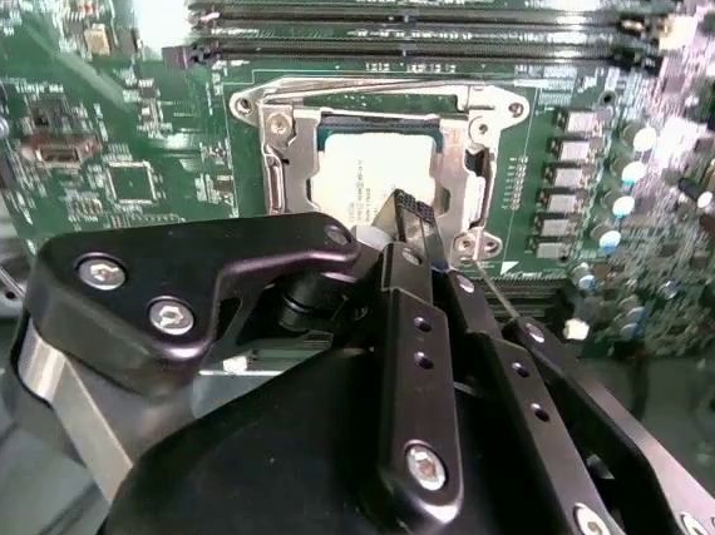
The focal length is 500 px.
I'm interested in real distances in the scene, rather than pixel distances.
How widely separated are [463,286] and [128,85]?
0.130 m

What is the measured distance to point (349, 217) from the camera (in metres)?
0.184

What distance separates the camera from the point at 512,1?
15.0cm

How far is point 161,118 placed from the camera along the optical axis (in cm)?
17.2

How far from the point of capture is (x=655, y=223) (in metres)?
0.197

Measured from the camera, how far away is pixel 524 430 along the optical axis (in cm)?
7.9

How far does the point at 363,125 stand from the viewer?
16.9 centimetres

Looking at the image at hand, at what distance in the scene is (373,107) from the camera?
0.168m

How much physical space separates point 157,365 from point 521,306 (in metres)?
0.179

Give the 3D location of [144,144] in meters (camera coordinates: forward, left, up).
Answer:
(0.177, 0.076, 0.044)

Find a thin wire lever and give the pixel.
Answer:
(376, 83)

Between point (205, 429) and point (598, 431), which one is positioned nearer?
point (205, 429)

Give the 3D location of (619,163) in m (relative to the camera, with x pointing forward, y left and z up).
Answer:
(0.178, -0.095, 0.038)

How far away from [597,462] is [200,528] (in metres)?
0.083

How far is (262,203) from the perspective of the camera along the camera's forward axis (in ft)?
0.624

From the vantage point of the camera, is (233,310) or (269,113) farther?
(269,113)

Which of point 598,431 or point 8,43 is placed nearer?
point 598,431

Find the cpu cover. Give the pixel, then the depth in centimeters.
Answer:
[285,158], 17.8 centimeters

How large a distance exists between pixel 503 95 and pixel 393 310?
10.7 cm
